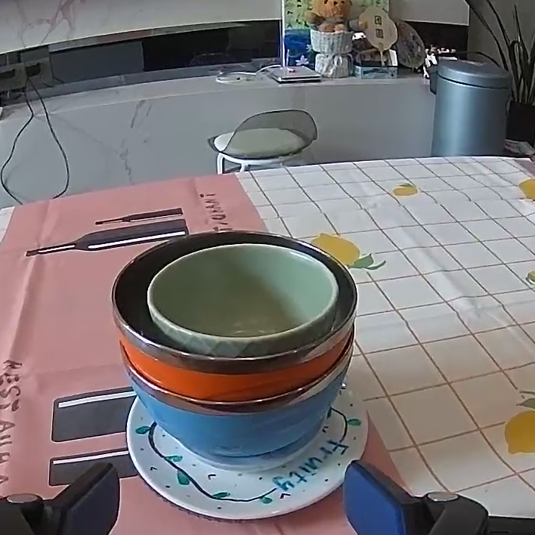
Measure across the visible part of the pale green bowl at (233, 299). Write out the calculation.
Actual size ~ 9.8 cm
Edges: (149, 307), (337, 292)
Size in pixels = sqrt((337 - 149)**2 + (307 - 292)**2) = 189 px
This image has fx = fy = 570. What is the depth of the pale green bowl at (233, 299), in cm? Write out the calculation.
Depth = focal length * actual size / size in pixels = 570 * 9.8 / 189 = 29.6 cm
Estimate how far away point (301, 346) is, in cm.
26.1
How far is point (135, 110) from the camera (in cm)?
153.1
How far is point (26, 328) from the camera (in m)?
0.456
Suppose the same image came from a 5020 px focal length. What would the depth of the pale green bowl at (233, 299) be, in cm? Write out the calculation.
Depth = focal length * actual size / size in pixels = 5020 * 9.8 / 189 = 260.3 cm
